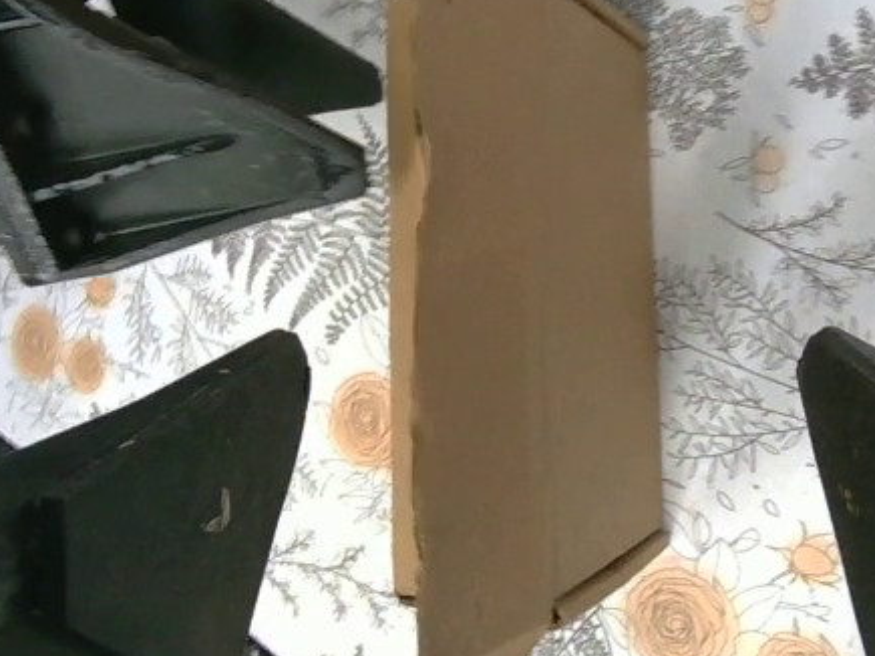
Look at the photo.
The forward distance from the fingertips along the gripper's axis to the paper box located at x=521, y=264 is 6 cm.
